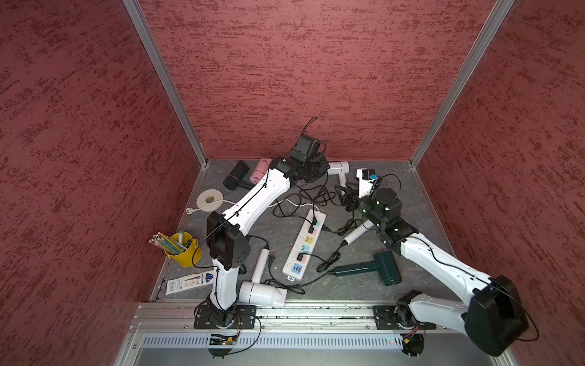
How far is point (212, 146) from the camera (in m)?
1.19
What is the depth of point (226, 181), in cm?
107.1
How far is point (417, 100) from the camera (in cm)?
98.3
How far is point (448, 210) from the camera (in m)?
1.01
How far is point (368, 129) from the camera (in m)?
1.10
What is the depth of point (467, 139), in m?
0.89
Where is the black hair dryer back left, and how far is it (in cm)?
(232, 180), 107.4 cm
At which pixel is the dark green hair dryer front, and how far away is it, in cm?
(384, 260), 83.5 cm
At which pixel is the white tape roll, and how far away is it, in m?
(206, 196), 1.072 m
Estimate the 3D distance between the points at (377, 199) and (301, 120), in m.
0.60
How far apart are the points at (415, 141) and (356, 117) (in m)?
0.38
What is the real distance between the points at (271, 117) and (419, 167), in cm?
86.6
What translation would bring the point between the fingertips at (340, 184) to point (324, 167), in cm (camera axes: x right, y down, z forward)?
-6.6, -5.6, -5.8
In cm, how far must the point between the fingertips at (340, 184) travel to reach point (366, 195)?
11.4
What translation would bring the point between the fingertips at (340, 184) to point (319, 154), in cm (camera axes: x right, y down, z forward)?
-8.2, -10.1, -5.4
